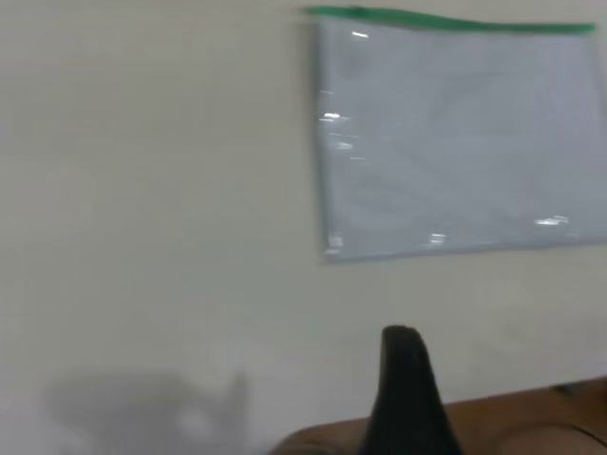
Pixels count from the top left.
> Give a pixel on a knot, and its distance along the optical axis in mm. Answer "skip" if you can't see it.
skip
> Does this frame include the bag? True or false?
True
